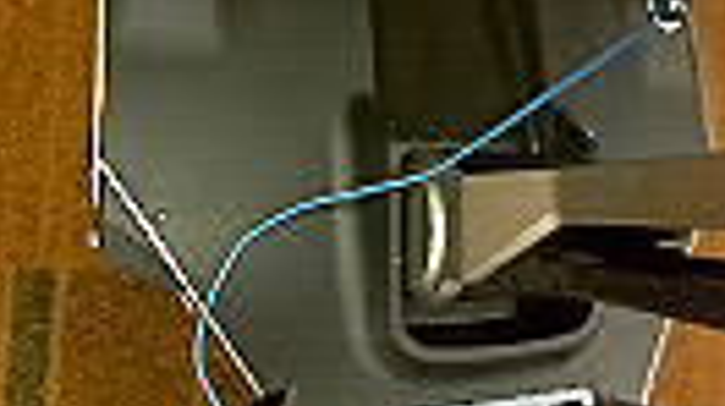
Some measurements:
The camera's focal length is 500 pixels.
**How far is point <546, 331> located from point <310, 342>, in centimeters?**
Best guess: 21.4cm.

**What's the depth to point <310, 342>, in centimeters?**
It's roughly 40.5cm from the lens.

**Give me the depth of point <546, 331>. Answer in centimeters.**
Its depth is about 45.2cm.

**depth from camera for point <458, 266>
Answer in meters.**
Maybe 0.341m.

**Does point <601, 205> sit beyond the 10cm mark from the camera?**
yep

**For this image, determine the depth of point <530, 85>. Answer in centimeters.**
About 52.6cm.

